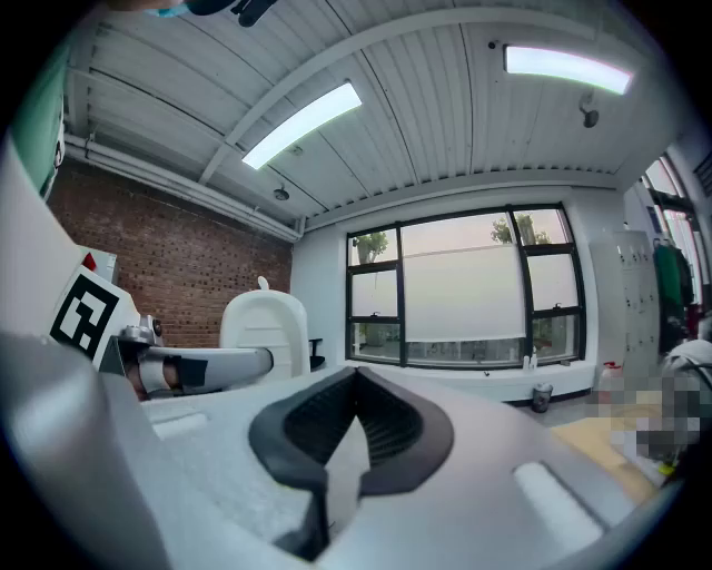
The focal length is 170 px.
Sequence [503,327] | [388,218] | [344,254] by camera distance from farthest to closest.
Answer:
[344,254] > [388,218] > [503,327]

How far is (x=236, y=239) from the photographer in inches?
86.62

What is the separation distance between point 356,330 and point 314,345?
72.0 centimetres

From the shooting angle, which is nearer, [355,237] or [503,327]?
[503,327]

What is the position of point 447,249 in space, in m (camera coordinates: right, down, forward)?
(1.236, -0.481, 2.111)

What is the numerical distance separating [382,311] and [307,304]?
1276mm

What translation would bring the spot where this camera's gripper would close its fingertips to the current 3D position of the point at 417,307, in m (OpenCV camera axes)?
(0.827, 0.259, 2.094)

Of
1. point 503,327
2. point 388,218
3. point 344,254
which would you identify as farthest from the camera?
point 344,254

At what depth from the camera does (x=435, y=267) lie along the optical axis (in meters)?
2.16

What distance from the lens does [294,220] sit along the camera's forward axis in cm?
295.8

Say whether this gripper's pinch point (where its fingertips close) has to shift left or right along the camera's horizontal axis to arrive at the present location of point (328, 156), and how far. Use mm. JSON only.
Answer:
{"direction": "left", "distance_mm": 319}

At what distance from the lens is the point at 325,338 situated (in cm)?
253.1

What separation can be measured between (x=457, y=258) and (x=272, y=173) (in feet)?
8.81

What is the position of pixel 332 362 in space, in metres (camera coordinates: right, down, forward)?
(-0.393, 1.190, 2.423)

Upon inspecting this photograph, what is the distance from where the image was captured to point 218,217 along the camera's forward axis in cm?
193.1

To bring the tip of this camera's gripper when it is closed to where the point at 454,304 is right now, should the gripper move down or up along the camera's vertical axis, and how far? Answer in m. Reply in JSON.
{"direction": "down", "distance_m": 0.200}

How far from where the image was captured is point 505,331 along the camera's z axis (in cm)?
164.3

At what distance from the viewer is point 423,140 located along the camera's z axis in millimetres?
1347

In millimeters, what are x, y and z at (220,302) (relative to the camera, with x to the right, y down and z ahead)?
(-1918, 242, 1960)

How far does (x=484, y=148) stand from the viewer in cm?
126.2

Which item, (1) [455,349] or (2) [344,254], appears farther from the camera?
(2) [344,254]

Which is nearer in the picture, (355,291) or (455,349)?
(455,349)

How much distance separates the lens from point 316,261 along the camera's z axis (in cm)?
283.6

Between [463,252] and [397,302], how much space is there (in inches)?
44.71

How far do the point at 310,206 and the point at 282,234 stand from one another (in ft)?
2.22

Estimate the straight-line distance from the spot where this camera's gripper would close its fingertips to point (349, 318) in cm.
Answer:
259.9

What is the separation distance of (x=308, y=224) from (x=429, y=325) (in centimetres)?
259.8
